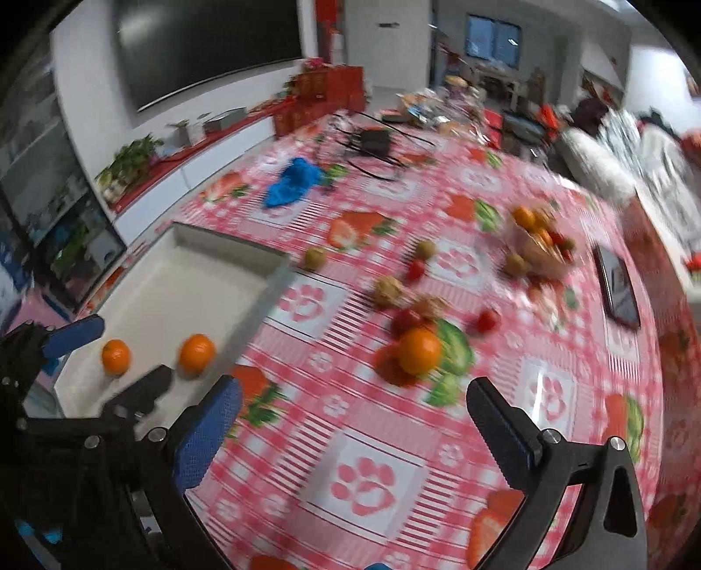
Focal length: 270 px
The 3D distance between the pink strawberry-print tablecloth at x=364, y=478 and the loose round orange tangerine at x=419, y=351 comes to 0.103 m.
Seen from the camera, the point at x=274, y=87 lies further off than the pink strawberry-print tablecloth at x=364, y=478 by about 1.781 m.
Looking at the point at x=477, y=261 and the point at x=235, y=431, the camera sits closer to the point at x=235, y=431.
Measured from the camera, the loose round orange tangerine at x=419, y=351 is 0.194 m away.
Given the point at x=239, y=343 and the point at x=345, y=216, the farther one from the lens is the point at x=345, y=216.
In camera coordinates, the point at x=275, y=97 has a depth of 2.020 m.
